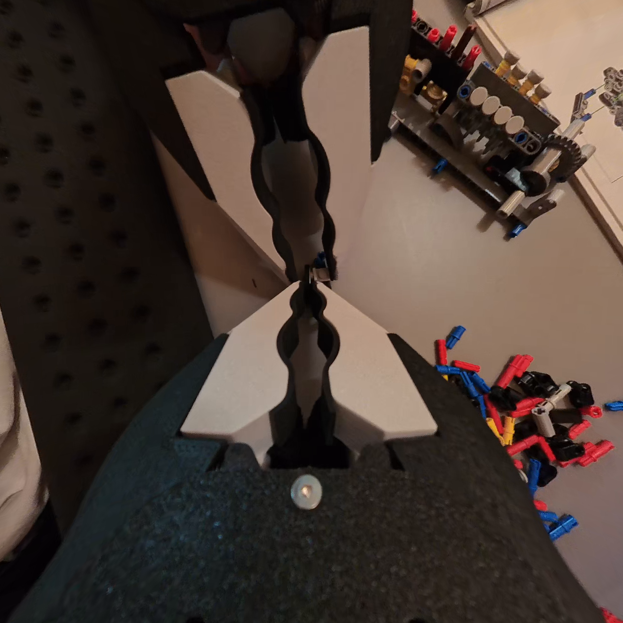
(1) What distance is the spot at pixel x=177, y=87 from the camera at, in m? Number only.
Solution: 0.087
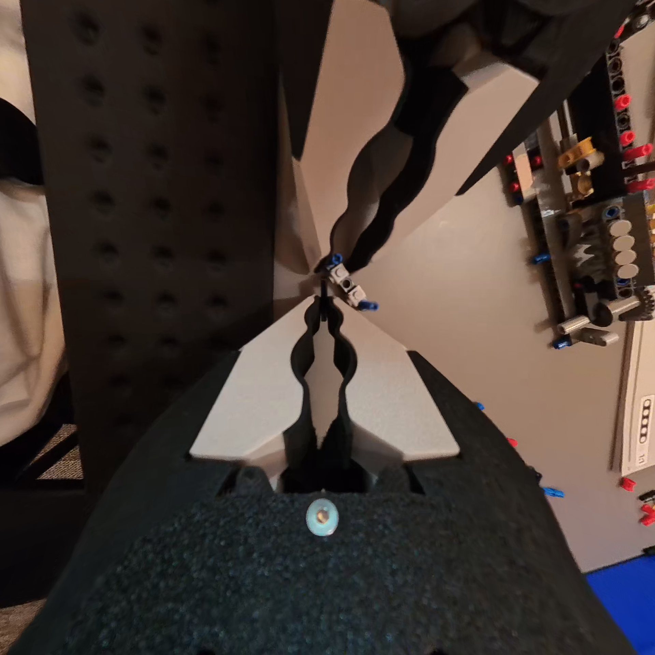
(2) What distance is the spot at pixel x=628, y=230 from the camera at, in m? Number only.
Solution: 0.142
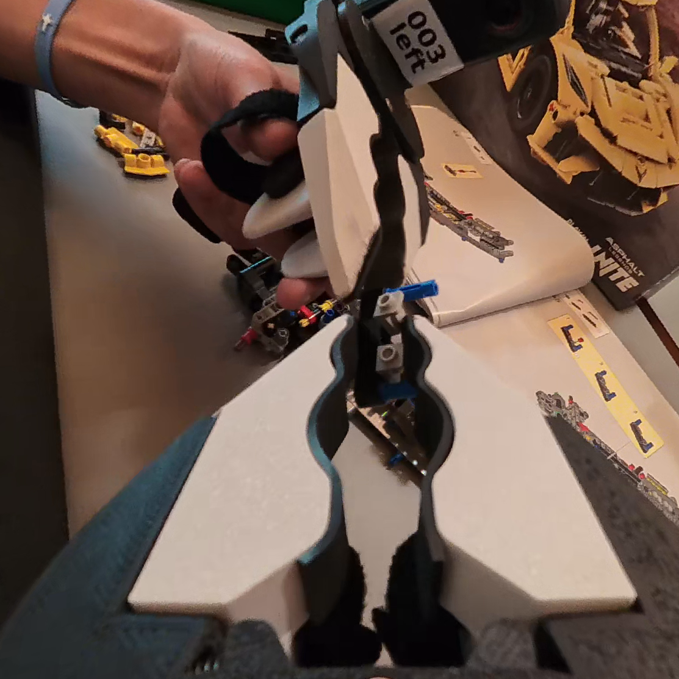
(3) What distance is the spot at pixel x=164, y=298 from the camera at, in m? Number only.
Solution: 0.307
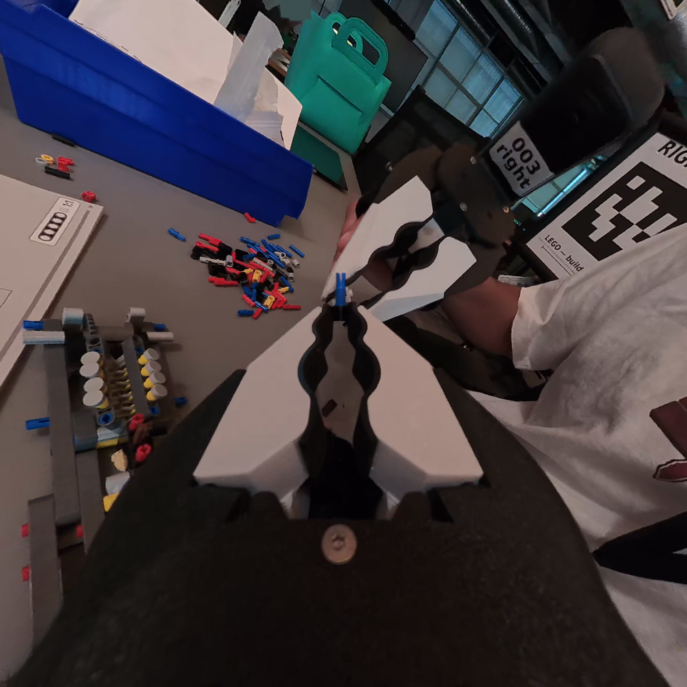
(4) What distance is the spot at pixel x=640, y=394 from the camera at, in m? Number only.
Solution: 0.226
